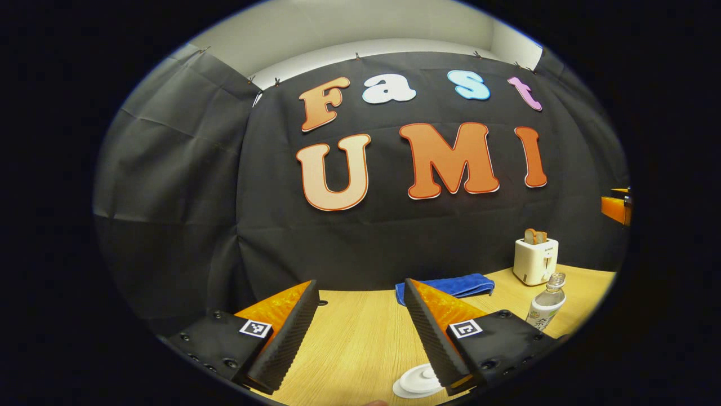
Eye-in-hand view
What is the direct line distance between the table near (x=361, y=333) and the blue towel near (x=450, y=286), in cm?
35.8
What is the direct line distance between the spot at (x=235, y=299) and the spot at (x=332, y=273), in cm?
46.1
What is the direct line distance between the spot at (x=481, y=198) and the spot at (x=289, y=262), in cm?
80.3
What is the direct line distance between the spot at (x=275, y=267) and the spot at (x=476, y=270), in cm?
83.3
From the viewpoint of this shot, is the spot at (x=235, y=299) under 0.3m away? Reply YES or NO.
NO
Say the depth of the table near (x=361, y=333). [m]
0.356
